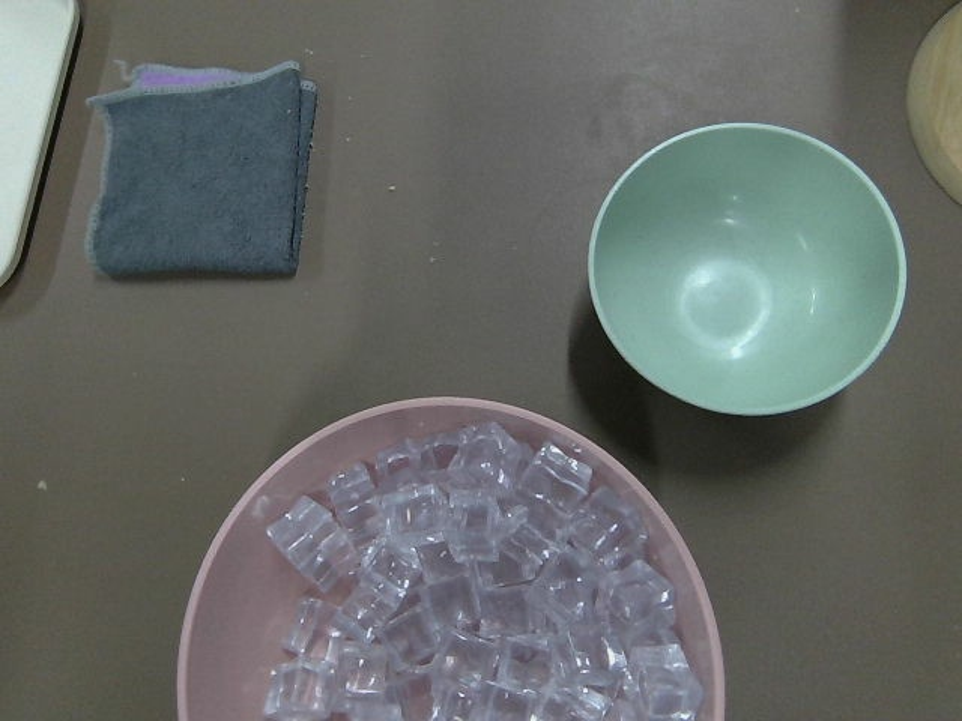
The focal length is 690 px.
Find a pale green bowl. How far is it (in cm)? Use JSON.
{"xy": [746, 256], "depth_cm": 35.9}
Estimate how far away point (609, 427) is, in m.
0.356
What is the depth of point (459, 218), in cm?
39.0
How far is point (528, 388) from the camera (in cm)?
36.5
